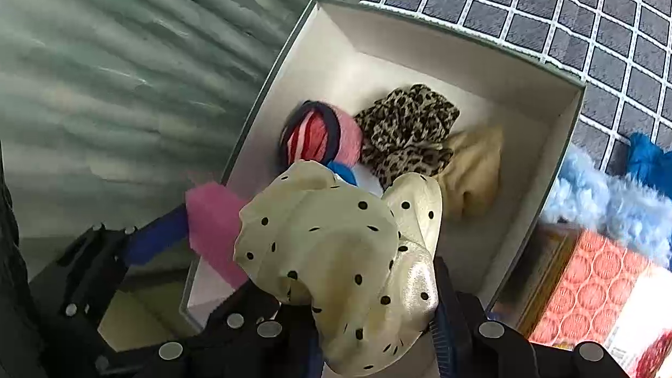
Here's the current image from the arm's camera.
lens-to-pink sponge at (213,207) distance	0.160m.
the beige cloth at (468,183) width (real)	0.039m.
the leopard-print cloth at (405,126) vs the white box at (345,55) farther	The white box.
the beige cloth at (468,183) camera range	0.224m.
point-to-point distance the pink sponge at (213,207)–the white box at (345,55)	0.198m.
